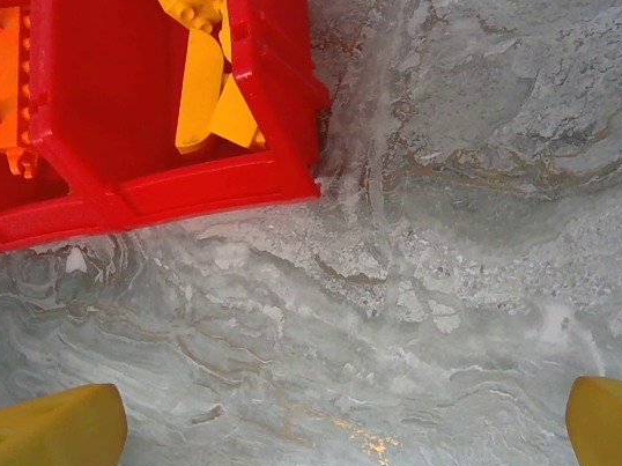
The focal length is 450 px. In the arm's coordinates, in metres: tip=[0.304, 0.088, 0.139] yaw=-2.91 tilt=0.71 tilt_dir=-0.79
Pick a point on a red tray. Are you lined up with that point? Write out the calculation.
Red tray: pixel (106, 49)
Spot straight below the gripper: (457, 344)
Error right in the image: about -0.166 m
Error up in the image: about 0.157 m
Image right, in the arm's axes = (cos(yaw), sin(yaw)) = (cos(-2.91), sin(-2.91)) = (-0.973, -0.230)
Image up, in the arm's axes = (-sin(yaw), cos(yaw)) = (0.230, -0.973)
Move = error right * image right + error up * image up = -0.166 * (-0.973, -0.230) + 0.157 * (0.230, -0.973) = (0.198, -0.115) m
Goal = tip + move = (0.304, 0.088) + (0.198, -0.115) = (0.502, -0.027) m
Length of the move = sqrt(0.198^2 + (-0.115)^2) = 0.229 m
Lined up (within 0.02 m)? 0.229 >= 0.02, so no
